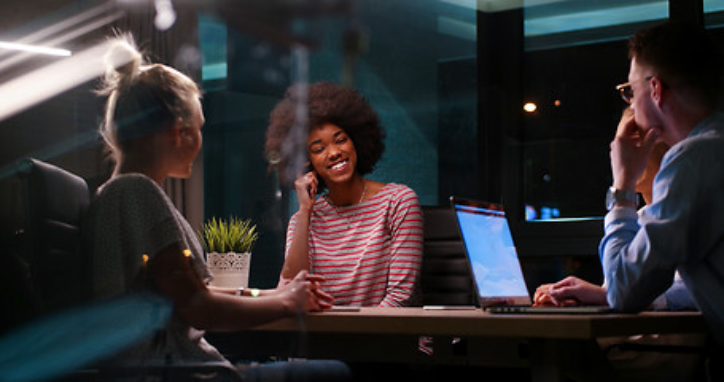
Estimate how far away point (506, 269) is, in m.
1.923
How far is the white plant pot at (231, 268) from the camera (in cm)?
256.6
